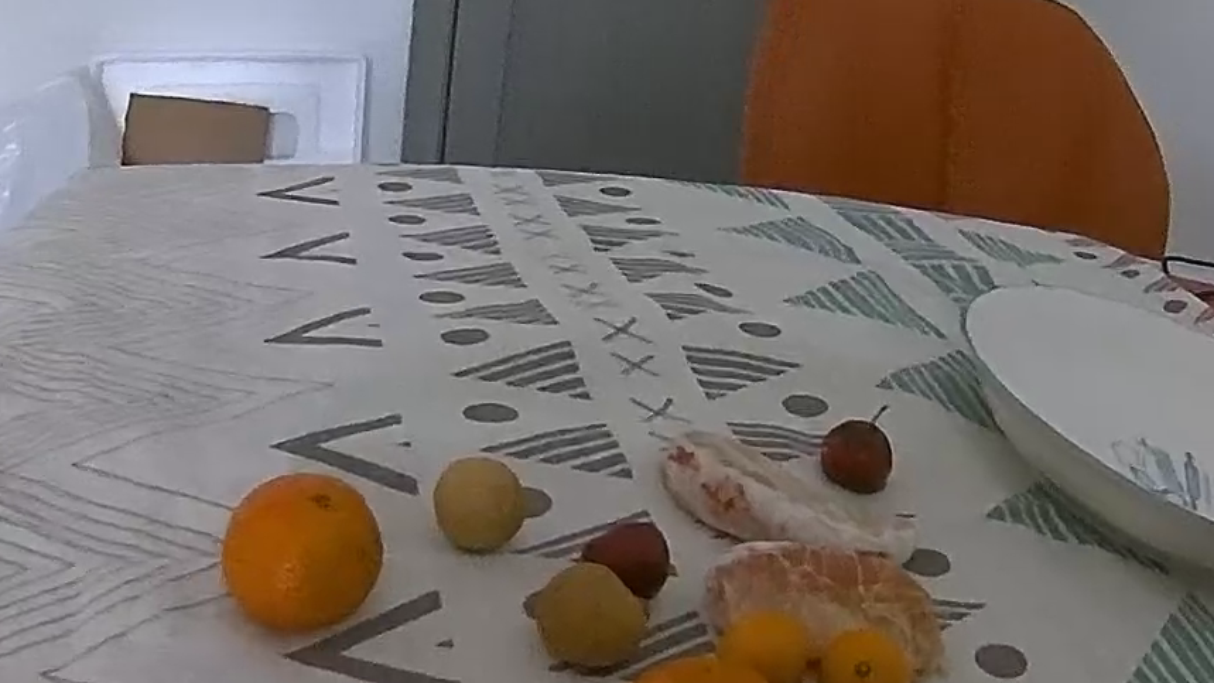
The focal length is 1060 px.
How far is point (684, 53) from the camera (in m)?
1.74
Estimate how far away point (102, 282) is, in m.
0.43
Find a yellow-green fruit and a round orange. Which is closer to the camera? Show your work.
Yellow-green fruit: pixel (482, 498), depth ≈ 29.8 cm
Round orange: pixel (301, 555), depth ≈ 25.4 cm
Comparison: 25.4 < 29.8
Closer to the camera: round orange
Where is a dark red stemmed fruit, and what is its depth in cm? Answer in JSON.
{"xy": [858, 460], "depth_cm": 35.0}
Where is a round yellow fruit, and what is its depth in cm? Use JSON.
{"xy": [772, 638], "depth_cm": 26.1}
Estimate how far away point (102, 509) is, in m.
0.30
